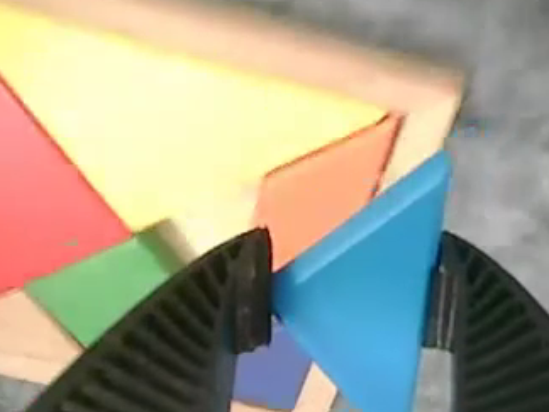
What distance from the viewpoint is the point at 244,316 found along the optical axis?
11.7 cm

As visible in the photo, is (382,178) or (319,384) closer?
(382,178)

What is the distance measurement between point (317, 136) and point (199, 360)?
8.3 cm

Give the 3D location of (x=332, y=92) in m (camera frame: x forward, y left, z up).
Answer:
(0.169, -0.013, 0.025)

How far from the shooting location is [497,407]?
3.61 inches

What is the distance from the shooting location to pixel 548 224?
18.8cm

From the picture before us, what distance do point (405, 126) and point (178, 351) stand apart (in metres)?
0.088

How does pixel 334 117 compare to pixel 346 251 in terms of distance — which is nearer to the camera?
pixel 346 251

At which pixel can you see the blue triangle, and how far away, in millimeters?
(366, 297), 123 millimeters

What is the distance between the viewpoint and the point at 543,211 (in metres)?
0.186

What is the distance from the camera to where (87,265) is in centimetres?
20.6

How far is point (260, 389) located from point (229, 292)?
11.6 cm

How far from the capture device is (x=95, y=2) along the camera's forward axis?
167 millimetres

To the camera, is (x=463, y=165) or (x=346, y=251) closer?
(x=346, y=251)

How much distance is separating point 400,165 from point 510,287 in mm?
69

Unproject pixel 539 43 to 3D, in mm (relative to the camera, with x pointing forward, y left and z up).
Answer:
(162, -59, 36)

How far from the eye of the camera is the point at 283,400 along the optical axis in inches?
8.96

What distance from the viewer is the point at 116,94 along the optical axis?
0.587ft
